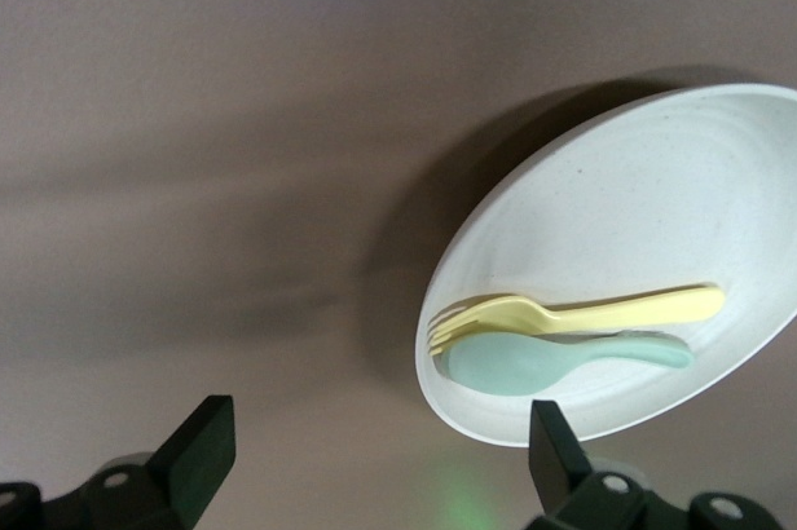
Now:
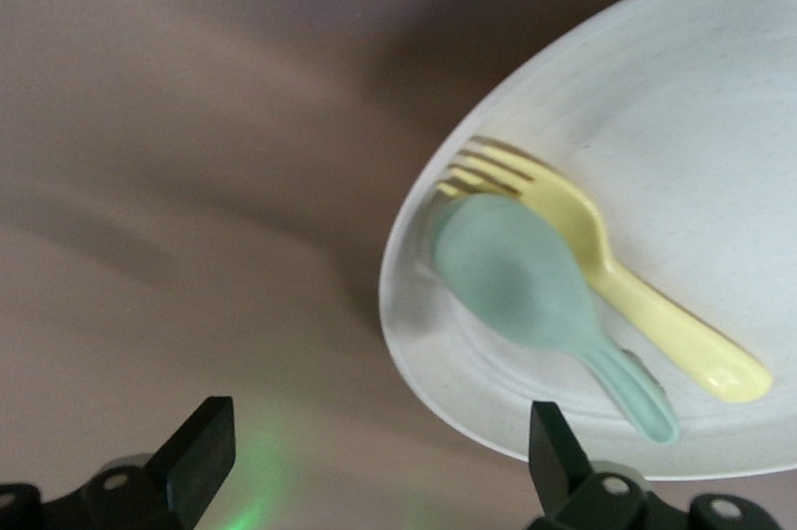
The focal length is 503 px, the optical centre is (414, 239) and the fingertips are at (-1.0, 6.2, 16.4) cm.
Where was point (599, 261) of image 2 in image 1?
[544, 319]
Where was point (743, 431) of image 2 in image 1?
[733, 327]
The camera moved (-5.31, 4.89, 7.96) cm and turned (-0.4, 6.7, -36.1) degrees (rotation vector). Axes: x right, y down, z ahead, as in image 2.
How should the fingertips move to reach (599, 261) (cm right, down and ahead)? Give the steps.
Same point in image 1: (544, 319)
Lens distortion: small
Without the rotation = (544, 319) rotated by (0.4, -6.7, 36.1) degrees = (417, 357)
Parallax in x = 417 − 599 = -182 px
Pixels from centre = 417 − 414 = 3 px
Depth = (focal length × move right − pixels from centre × move ahead) ÷ parallax = (503 × (-5.31) − 3 × 7.96) ÷ (-182) = (-2670.93 − 23.88) ÷ (-182) = -2694.81 ÷ (-182) = 14.8 cm
Right of the camera = (x − centre x) × depth ÷ focal length = (599 − 414) × 14.8 ÷ 503 = 5.4 cm
Down from the camera = (y − centre y) × depth ÷ focal length = (261 − 239) × 14.8 ÷ 503 = 0.6 cm
Offset = (right, down, depth) − fingertips = (5.4, 0.6, 14.8) − (-1.0, 6.2, 16.4) = (6.4, -5.6, -1.6) cm
Is that point where the fingertips would close? no
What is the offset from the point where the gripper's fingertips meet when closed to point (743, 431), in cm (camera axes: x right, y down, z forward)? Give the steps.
Same point in image 1: (733, 327)
Lens distortion: small
Without the rotation = (733, 327) rotated by (0.4, -6.7, 36.1) degrees = (556, 463)
Parallax in x = 556 − 743 = -187 px
Pixels from centre = 556 − 414 = 142 px
Depth = (focal length × move right − pixels from centre × move ahead) ÷ parallax = (503 × (-5.31) − 142 × 7.96) ÷ (-187) = (-2670.93 − 1130.32) ÷ (-187) = -3801.25 ÷ (-187) = 20.3 cm
Right of the camera = (x − centre x) × depth ÷ focal length = (743 − 414) × 20.3 ÷ 503 = 13.3 cm
Down from the camera = (y − centre y) × depth ÷ focal length = (431 − 239) × 20.3 ÷ 503 = 7.7 cm
Offset = (right, down, depth) − fingertips = (13.3, 7.7, 20.3) − (-1.0, 6.2, 16.4) = (14.3, 1.5, 3.9) cm
Is that point where the fingertips would close? no
